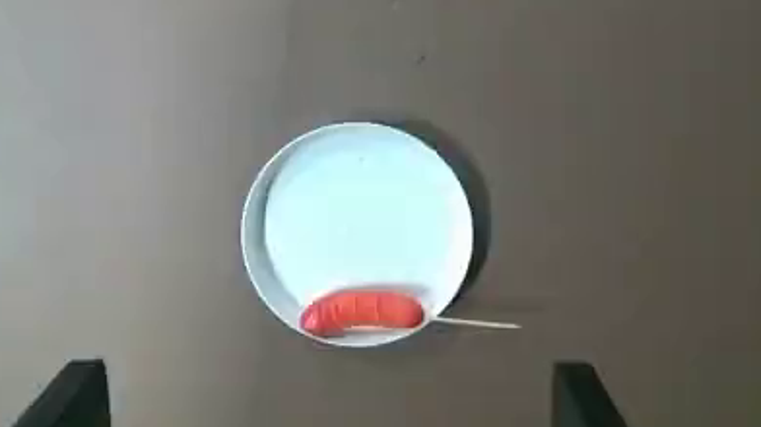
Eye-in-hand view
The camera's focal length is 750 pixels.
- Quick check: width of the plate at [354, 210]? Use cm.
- Roughly 18.7 cm
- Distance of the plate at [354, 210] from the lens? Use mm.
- Roughly 610 mm
